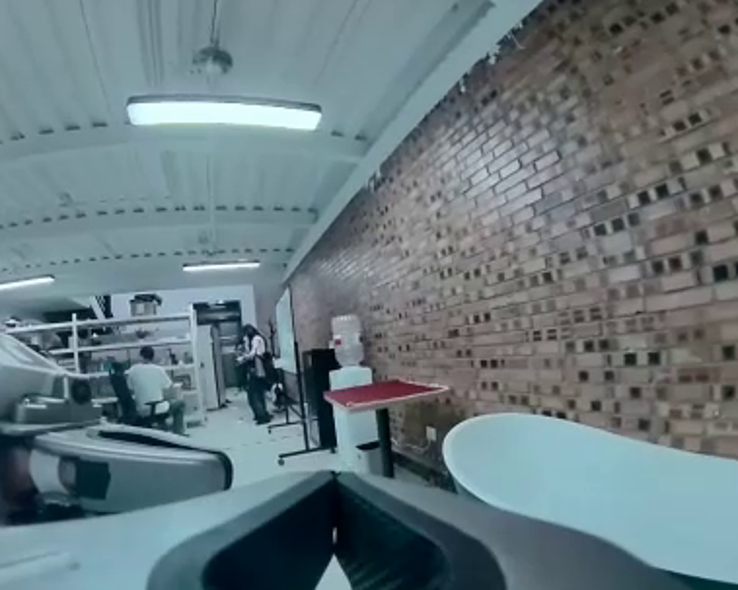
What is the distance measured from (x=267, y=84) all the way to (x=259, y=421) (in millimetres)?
4068

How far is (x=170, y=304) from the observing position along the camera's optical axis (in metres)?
4.358

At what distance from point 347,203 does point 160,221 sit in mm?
2264

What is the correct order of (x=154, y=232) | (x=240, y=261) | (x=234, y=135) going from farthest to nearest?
1. (x=240, y=261)
2. (x=154, y=232)
3. (x=234, y=135)

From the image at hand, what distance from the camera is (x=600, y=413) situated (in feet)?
3.086

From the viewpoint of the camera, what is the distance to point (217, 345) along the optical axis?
4.881 meters

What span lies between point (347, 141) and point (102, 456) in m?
2.824

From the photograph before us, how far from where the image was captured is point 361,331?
2736mm

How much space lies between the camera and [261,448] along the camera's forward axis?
2764 mm

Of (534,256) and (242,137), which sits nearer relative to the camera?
(534,256)

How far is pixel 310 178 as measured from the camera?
3108 mm

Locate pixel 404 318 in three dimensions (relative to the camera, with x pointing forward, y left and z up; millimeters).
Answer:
(2123, -255, -166)

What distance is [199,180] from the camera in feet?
8.732

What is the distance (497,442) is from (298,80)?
2426 mm

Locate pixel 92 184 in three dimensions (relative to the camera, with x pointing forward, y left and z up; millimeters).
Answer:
(2145, 2683, 1202)

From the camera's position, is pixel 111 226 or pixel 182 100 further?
pixel 111 226

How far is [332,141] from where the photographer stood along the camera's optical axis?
2444mm

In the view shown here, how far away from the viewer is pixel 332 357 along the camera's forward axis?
2743 millimetres

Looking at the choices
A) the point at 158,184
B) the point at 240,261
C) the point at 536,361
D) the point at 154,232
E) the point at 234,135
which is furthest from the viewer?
the point at 240,261

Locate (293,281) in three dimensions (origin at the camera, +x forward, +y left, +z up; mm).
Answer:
(4930, 1292, 248)

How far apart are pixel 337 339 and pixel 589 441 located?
6.152 ft

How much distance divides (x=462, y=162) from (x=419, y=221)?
1.568 feet

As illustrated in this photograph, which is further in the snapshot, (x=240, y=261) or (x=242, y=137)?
(x=240, y=261)
